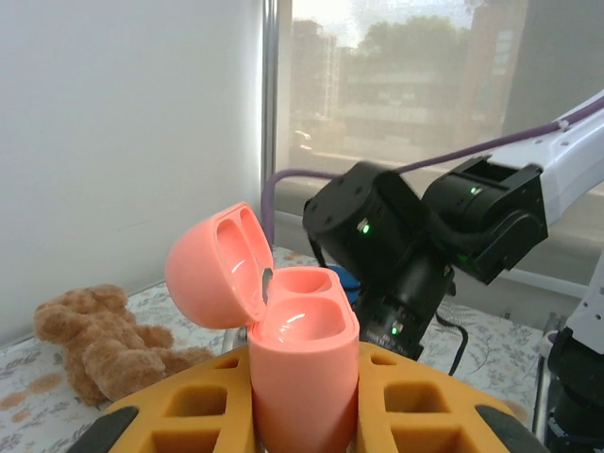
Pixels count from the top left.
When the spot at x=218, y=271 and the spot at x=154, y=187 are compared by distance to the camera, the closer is the spot at x=218, y=271.
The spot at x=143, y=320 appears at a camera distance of 68.2 cm.
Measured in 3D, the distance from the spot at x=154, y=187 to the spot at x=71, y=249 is 20.7 cm.
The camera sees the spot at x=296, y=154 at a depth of 104.3 cm.
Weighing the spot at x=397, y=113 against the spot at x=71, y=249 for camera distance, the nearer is the spot at x=71, y=249.
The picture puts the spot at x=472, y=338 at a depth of 66.8 cm.
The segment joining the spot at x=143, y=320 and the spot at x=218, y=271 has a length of 69.6 cm.
